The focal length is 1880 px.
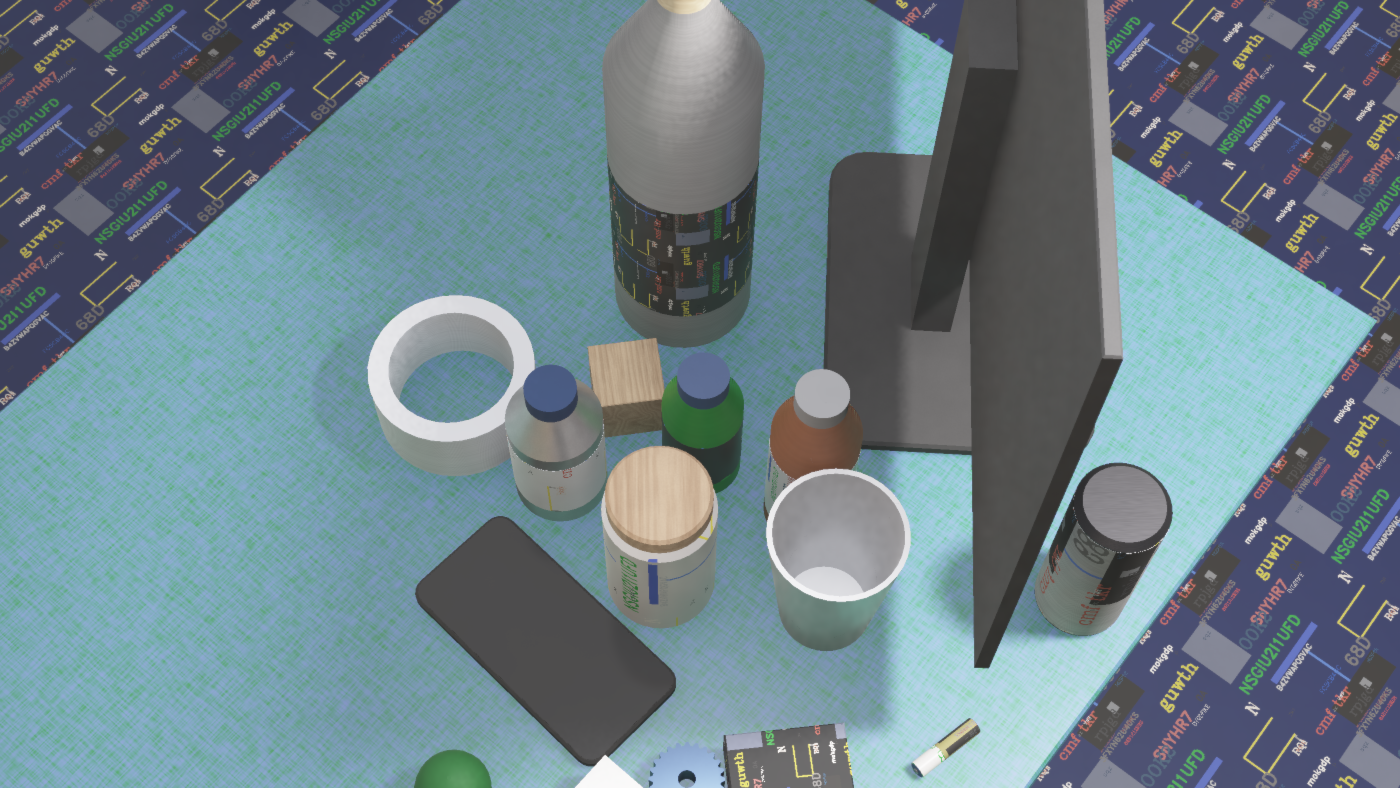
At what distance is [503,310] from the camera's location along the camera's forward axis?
3.793ft

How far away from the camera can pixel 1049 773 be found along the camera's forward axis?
1914mm

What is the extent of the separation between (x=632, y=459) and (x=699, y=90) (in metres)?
0.202

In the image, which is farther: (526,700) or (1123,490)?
(526,700)

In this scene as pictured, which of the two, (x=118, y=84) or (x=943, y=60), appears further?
(x=118, y=84)

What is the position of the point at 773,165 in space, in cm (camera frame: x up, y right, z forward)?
(15.4, 5.0, 126.7)

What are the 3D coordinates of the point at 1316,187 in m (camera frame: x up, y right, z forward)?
(0.248, 0.739, 2.252)

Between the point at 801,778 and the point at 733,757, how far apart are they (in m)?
0.040

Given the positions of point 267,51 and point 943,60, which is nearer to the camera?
point 943,60

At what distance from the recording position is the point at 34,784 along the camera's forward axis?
106.4cm

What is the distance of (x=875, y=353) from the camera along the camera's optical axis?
1188 mm

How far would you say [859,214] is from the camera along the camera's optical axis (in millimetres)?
1237

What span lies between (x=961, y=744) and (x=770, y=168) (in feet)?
1.359

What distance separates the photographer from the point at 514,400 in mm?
1080

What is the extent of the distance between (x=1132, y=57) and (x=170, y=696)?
1623 mm

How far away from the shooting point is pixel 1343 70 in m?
2.334

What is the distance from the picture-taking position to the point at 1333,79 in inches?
91.64
